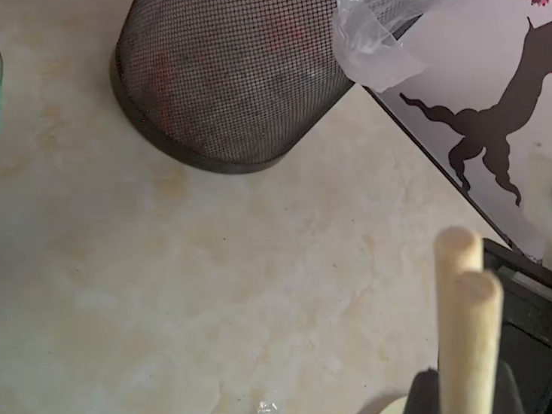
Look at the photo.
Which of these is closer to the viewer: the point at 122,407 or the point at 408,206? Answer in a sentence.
That's the point at 122,407.

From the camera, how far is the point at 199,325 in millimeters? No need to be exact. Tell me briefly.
Maybe 442 mm.

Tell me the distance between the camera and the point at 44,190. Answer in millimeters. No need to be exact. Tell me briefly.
Close to 442 mm.

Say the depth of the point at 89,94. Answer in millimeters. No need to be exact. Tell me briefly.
Depth: 500 mm.

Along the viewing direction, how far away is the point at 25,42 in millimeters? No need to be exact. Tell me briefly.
Maybe 496 mm.

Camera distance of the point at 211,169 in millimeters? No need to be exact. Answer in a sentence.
Its depth is about 514 mm.

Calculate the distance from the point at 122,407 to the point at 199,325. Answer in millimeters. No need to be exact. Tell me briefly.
Straight line: 69 mm.

